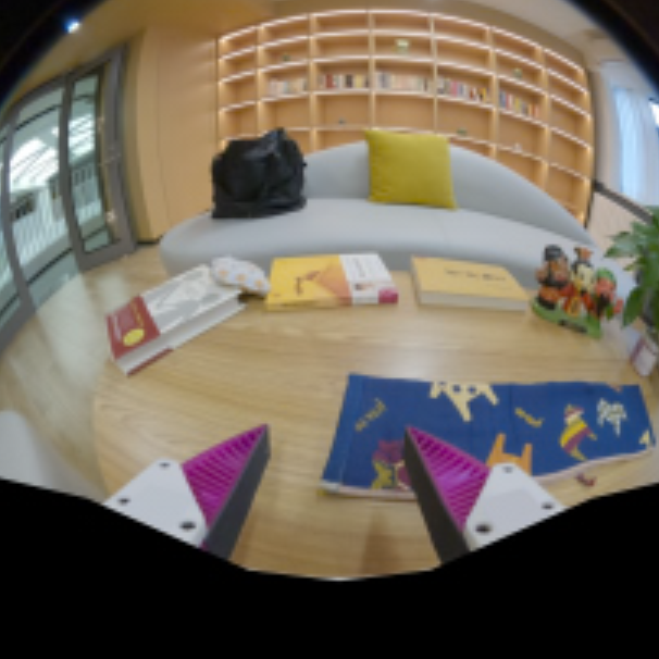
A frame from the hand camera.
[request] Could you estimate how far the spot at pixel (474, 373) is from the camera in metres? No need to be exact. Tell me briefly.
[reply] Close to 0.31 meters.
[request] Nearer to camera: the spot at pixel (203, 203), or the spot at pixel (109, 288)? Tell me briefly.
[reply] The spot at pixel (109, 288), it seems.
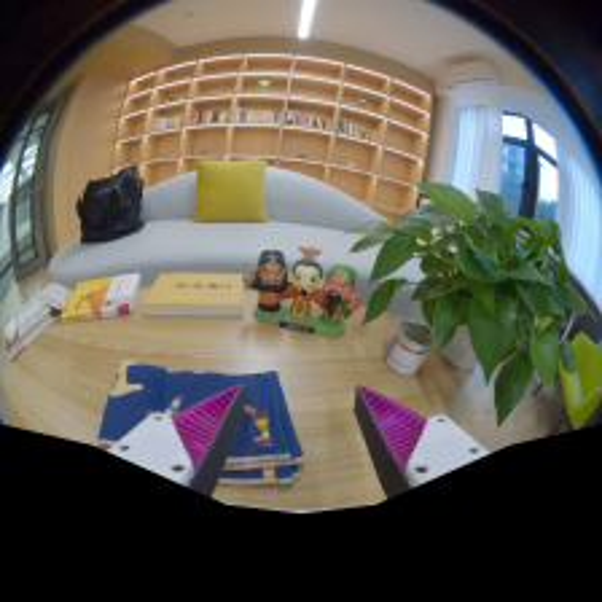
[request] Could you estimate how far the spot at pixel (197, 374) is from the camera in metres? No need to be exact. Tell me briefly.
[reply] Close to 0.29 meters.
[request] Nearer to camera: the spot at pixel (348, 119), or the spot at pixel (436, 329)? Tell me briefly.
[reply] The spot at pixel (436, 329), it seems.
